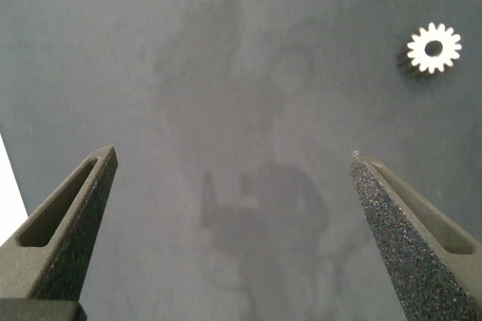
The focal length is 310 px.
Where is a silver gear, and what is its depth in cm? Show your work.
Location: (438, 38)
Endpoints: (407, 43), (458, 54)
Size in pixels = √((458 − 407)² + (54 − 43)²) = 52 px
Real size ≈ 4.3 cm
Distance from the camera = focal length × real size ÷ size in pixels = 310 × 4.3 ÷ 52 = 25.6 cm
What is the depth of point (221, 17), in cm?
32.8
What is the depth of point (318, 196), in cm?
31.8
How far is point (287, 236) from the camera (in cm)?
32.5
